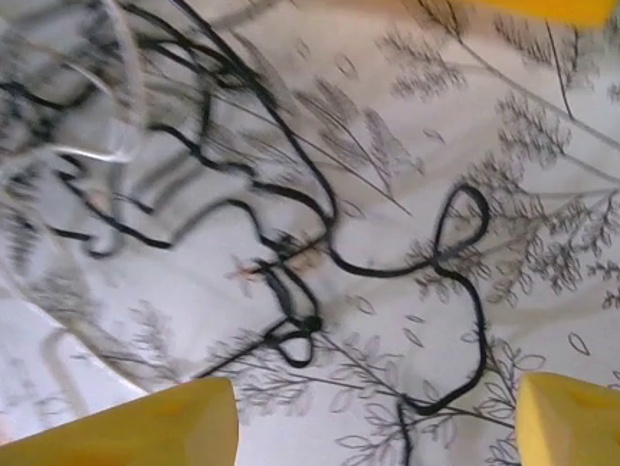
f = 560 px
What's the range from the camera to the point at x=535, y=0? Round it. 0.10 m
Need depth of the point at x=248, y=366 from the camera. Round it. 0.15 m
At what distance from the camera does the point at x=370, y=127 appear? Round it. 0.14 m
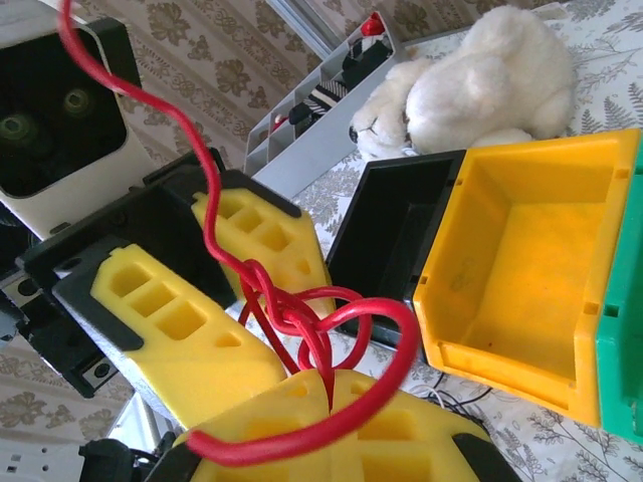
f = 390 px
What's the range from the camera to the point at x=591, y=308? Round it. 0.21 m
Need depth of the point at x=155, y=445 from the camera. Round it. 0.61 m
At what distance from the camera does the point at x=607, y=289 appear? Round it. 0.21 m
